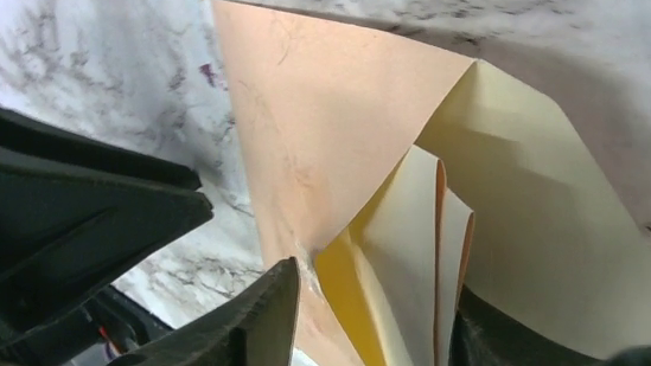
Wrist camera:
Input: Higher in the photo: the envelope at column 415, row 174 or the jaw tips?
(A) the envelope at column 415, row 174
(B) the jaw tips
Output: A
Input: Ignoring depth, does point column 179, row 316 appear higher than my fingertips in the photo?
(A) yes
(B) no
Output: B
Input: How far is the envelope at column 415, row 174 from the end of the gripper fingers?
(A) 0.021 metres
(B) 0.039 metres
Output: B
